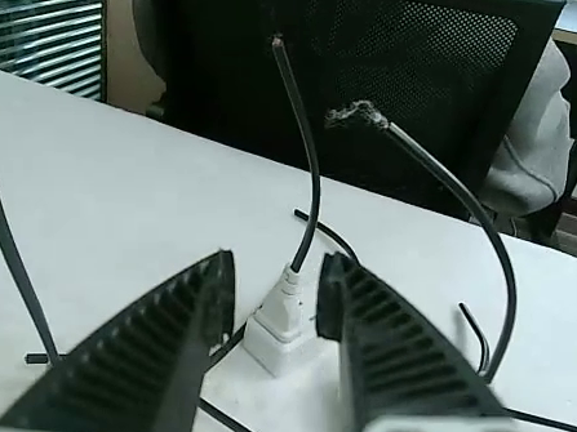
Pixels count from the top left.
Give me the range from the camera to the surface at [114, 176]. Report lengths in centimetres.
about 44.9 cm
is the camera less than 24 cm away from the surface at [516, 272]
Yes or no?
no
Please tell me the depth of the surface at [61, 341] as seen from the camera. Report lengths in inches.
about 12.0 in
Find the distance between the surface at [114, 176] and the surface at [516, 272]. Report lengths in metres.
about 0.307 m
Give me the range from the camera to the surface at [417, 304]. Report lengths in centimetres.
about 38.3 cm
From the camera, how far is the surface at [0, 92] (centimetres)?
about 53.9 cm
